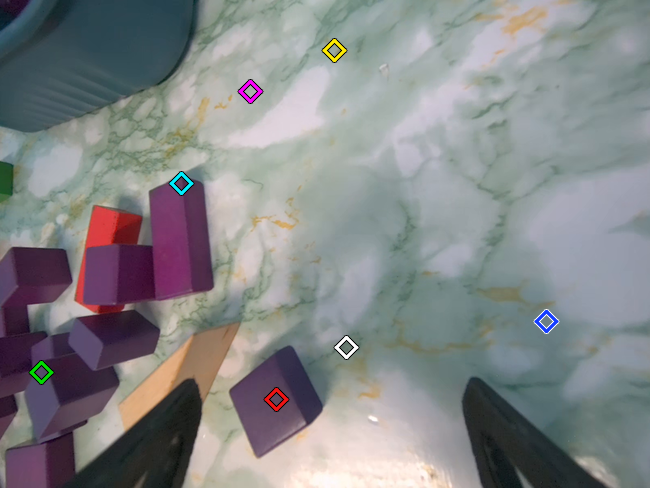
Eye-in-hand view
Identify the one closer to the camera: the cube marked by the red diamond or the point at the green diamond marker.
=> The cube marked by the red diamond is closest.
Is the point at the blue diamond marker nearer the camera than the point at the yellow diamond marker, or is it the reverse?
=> The nearer one is the point at the blue diamond marker.
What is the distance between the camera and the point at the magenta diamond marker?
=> The camera is 15.0 centimeters from the point at the magenta diamond marker.
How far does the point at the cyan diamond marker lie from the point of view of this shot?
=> Somewhere near 14.5 centimeters.
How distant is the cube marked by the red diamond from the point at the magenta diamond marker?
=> Just about 14.6 centimeters.
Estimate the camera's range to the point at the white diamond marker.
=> Maybe 11.9 centimeters.
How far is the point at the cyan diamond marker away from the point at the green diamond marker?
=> That's roughly 13.0 centimeters.
